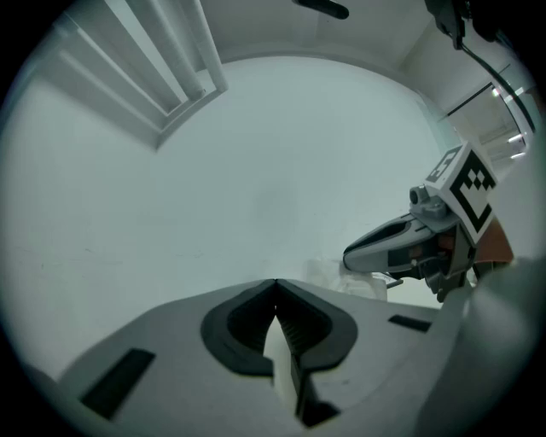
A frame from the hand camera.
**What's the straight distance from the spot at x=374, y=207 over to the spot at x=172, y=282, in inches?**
approximately 45.8 in

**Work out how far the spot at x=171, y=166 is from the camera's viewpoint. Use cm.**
approximately 60.3 cm

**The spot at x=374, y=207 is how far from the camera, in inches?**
approximately 22.5 in

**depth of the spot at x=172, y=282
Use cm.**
approximately 56.0 cm

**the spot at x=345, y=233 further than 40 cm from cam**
yes

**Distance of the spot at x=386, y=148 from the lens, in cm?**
approximately 59.1 cm

